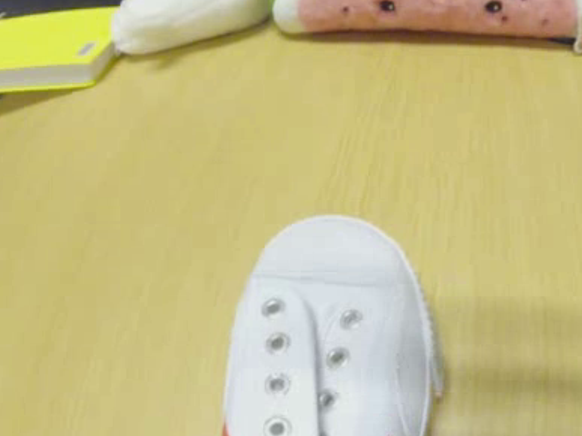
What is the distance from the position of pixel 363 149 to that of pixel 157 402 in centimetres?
21.2

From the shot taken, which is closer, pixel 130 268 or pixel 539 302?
pixel 539 302

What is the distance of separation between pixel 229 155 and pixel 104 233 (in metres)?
0.10

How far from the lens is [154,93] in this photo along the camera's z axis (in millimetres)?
461

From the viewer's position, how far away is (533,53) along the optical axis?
0.38m

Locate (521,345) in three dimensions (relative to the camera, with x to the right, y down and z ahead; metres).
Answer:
(0.100, 0.061, 0.188)

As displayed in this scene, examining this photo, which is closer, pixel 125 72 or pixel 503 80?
pixel 503 80

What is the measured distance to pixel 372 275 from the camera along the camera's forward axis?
0.20 meters

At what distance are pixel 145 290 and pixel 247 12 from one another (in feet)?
1.16

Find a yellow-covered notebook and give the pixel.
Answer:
(24, 50)

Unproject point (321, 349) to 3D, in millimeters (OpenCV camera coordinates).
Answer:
(11, 56, 175)

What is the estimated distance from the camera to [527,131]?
0.973 feet

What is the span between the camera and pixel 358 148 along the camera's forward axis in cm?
31.5

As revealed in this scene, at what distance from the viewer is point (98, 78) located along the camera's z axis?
0.53m

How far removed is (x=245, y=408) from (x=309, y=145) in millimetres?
218

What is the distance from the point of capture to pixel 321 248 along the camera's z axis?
210 mm

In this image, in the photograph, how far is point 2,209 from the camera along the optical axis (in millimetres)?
404

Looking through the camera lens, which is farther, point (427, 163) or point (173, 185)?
point (173, 185)
